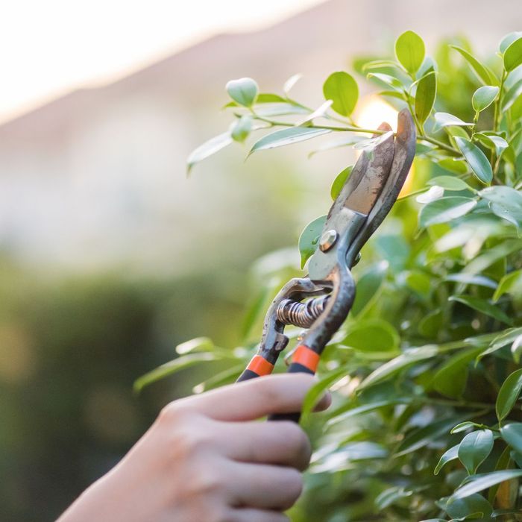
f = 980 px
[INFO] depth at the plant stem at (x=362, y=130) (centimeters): 43.8
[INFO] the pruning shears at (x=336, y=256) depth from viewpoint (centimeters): 41.9
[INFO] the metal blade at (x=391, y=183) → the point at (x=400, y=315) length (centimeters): 17.5
